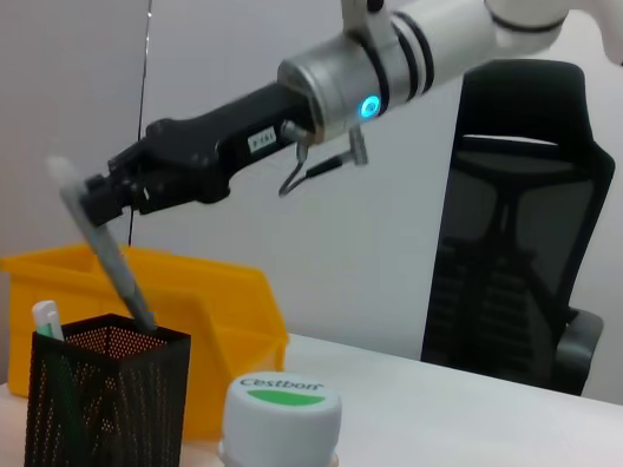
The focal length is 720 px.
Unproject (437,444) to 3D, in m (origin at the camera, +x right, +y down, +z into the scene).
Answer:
(0.107, 0.181, 0.623)

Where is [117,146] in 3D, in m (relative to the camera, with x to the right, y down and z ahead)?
(-0.247, -0.111, 0.906)

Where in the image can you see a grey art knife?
[103,252]

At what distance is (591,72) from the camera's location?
2.165 meters

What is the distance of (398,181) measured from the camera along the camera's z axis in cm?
88.9

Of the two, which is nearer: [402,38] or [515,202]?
[402,38]

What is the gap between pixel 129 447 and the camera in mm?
429

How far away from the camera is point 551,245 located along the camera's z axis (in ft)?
5.620

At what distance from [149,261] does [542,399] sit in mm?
435

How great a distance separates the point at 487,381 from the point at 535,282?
3.130 feet

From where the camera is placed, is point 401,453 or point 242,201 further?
point 242,201

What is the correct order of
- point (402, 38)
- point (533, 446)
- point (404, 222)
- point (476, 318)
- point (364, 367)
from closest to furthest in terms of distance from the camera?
1. point (402, 38)
2. point (533, 446)
3. point (364, 367)
4. point (404, 222)
5. point (476, 318)

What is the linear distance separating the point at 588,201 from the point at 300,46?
40.71 inches

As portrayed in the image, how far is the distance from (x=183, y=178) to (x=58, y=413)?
16.2 cm

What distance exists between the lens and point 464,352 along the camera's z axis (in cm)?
176.9

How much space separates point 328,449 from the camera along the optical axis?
0.614 ft

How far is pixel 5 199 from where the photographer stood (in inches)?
27.59

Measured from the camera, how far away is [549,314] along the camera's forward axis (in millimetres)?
1681
